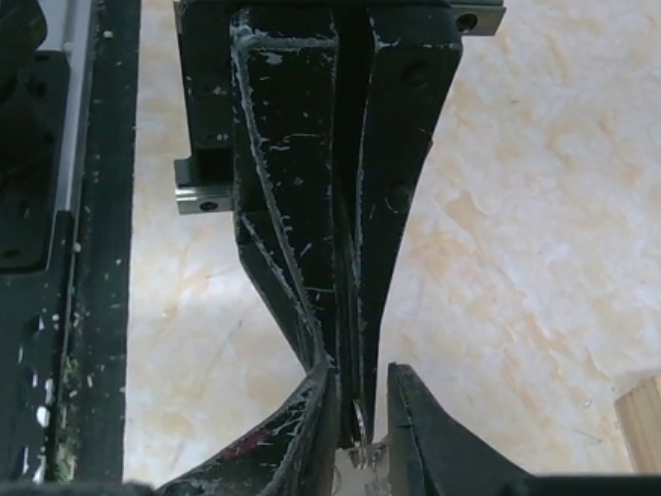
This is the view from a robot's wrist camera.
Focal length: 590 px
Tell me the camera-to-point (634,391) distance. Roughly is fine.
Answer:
0.35 metres
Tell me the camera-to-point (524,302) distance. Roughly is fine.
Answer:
0.41 metres
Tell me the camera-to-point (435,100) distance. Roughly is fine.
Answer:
0.14 metres
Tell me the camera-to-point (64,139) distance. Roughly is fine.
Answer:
0.46 metres
